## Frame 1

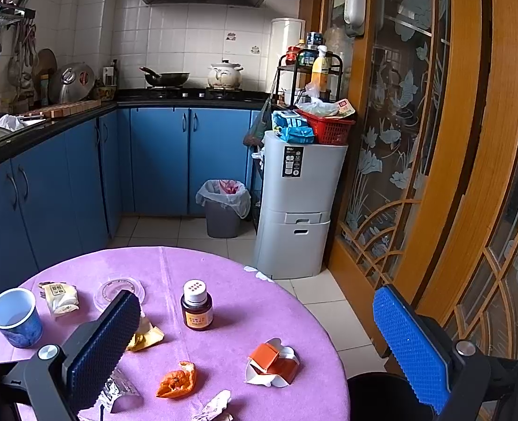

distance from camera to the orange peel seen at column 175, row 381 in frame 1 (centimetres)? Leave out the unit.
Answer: 28.0
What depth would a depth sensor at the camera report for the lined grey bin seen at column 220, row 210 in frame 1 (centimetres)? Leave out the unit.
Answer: 164.0
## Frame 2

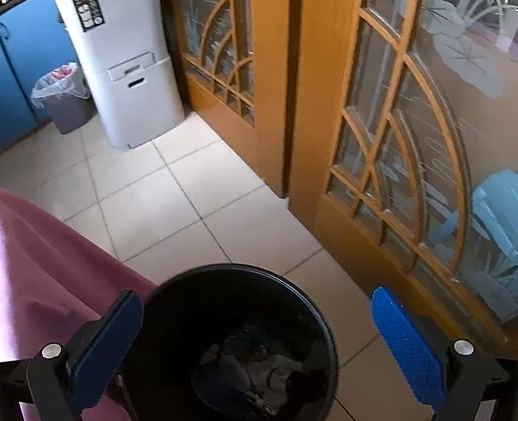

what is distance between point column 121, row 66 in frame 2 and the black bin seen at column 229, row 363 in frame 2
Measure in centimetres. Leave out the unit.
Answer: 96.8
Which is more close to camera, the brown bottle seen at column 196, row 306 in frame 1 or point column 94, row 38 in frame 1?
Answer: brown bottle seen at column 196, row 306 in frame 1
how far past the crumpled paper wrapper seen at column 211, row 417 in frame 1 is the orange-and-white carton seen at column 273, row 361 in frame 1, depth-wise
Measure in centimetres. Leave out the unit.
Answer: 6.4
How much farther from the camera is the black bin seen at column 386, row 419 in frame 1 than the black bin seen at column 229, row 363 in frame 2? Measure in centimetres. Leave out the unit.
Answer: 6.1
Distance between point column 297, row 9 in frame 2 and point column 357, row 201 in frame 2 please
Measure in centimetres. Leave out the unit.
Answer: 40.8
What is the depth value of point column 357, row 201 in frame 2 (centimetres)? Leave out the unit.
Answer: 58.4
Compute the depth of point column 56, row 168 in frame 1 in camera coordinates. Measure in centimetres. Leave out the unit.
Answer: 84.5
